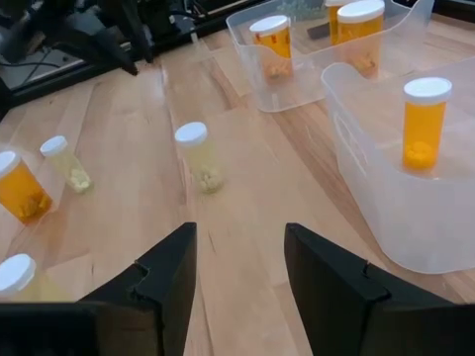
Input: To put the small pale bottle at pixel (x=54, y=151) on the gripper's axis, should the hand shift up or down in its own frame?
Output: down
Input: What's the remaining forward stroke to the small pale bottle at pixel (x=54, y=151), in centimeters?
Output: 21.2 centimeters
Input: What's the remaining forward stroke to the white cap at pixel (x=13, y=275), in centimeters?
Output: 6.4 centimeters
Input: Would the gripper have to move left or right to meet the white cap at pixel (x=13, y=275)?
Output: left
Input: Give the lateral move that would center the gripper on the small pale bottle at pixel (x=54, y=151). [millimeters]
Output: 170 millimeters left
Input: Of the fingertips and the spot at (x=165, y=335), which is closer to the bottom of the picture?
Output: the spot at (x=165, y=335)
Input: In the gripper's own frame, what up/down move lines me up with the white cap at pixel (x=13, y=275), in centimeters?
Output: 6.6 centimeters down
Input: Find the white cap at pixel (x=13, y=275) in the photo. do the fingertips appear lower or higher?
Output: higher
